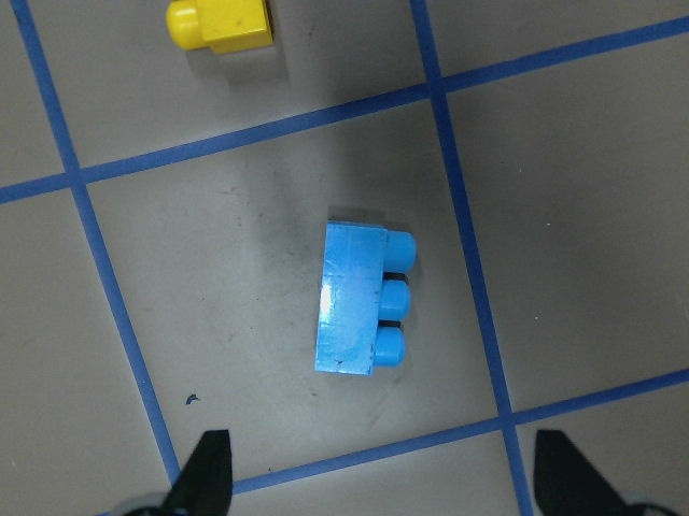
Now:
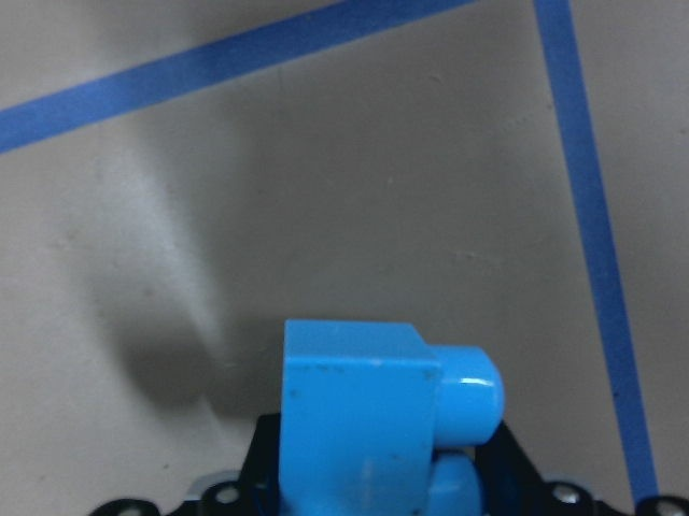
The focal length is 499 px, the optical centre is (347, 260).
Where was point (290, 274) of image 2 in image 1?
[320, 214]
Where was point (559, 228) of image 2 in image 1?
[443, 203]
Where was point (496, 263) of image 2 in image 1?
[414, 217]
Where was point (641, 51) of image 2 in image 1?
[481, 126]
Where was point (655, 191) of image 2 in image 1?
[490, 189]
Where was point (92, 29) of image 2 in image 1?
[250, 107]
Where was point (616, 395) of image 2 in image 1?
[473, 288]
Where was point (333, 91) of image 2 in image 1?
[344, 137]
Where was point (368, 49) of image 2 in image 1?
[360, 120]
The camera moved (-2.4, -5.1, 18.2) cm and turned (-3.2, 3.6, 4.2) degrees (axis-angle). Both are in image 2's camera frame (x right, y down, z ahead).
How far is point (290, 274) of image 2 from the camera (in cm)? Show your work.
Match in image 1: (320, 214)
Lens distortion: small
Corrected for the turn = (320, 214) rotated by (3.2, -3.6, -4.2) degrees = (284, 189)
Parallax in y = 189 - 274 = -85 px
Pixels from centre = 189 - 260 = -71 px
Depth = (focal length * move down - pixels from centre * move ahead) / parallax = (499 * (-5.1) - (-71) * 18.2) / (-85) = (-2544.9 - (-1292.2)) / (-85) = -1252.7 / (-85) = 14.7 cm
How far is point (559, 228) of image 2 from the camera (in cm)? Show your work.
Match in image 1: (443, 203)
Lens distortion: small
Corrected for the turn = (443, 203) rotated by (3.2, -3.6, -4.2) degrees = (406, 170)
Parallax in x = 406 - 559 = -153 px
Pixels from centre = 406 - 347 = 59 px
Depth = (focal length * move right - pixels from centre * move ahead) / parallax = (499 * (-2.4) - 59 * 18.2) / (-153) = (-1197.6 - 1073.8) / (-153) = -2271.4 / (-153) = 14.8 cm
